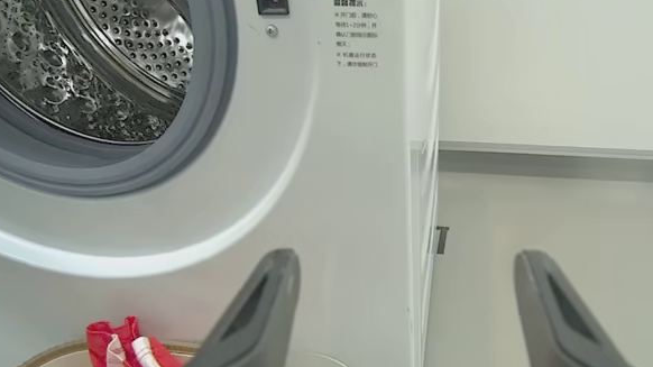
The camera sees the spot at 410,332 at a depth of 49.3 cm.
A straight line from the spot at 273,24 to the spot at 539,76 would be 69.7 cm long.
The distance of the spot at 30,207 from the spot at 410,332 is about 36.5 cm.
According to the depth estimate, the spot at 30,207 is 52.8 cm from the camera.
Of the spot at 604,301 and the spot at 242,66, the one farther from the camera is the spot at 604,301.
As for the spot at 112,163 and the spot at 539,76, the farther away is the spot at 539,76.
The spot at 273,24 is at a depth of 40.8 cm.
